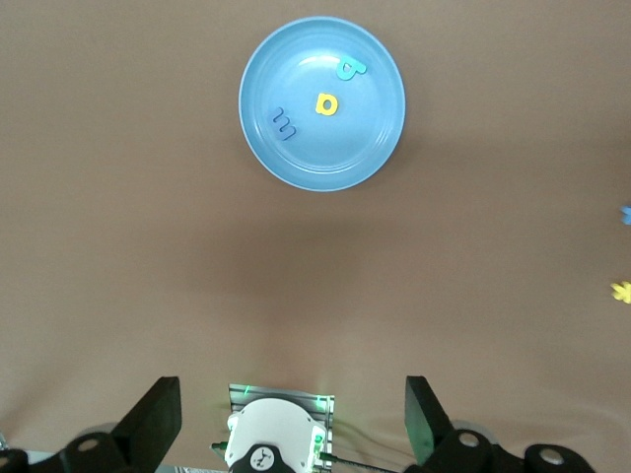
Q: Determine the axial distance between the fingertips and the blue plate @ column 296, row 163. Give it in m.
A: Around 0.342 m forward.
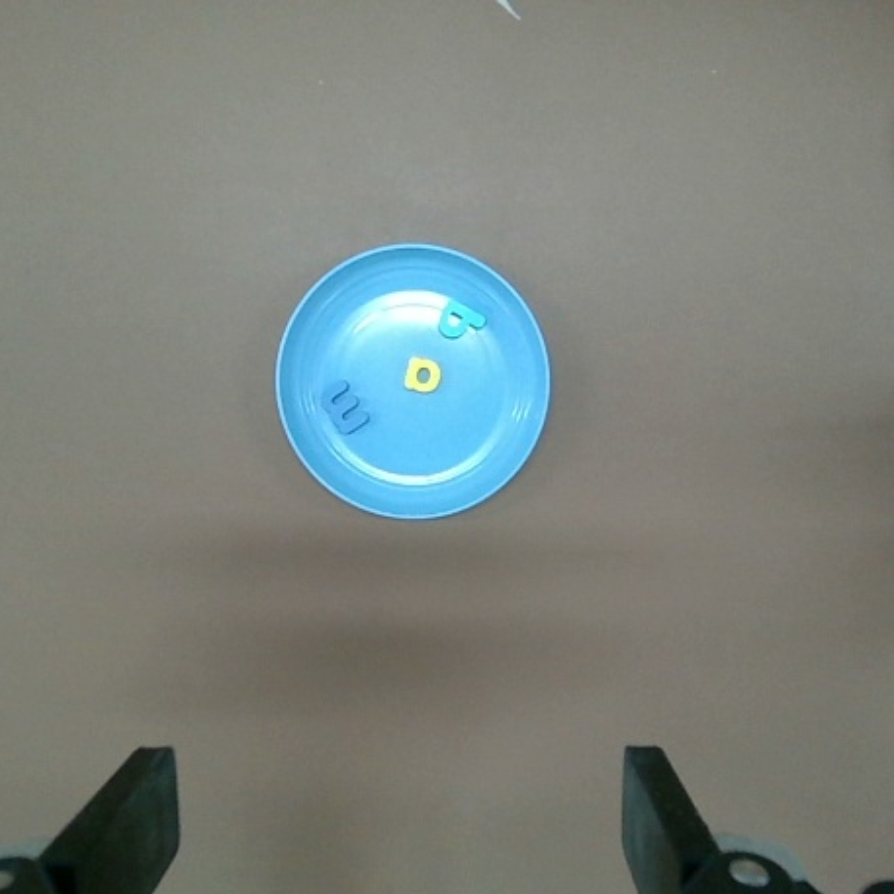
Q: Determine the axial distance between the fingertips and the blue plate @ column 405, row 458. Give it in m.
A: Around 0.410 m forward.
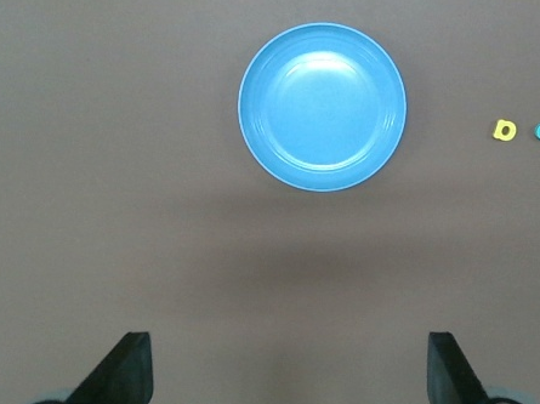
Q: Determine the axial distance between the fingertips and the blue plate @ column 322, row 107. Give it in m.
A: Around 0.413 m forward.
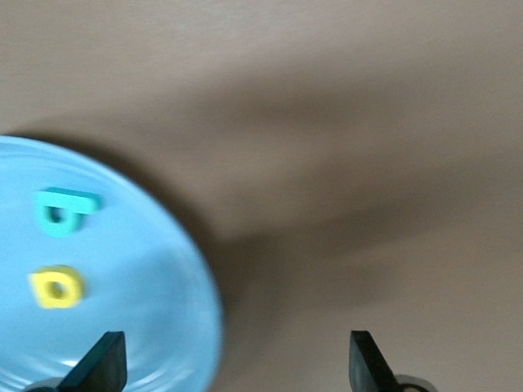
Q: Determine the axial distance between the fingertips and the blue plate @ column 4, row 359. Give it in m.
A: Around 0.061 m forward.
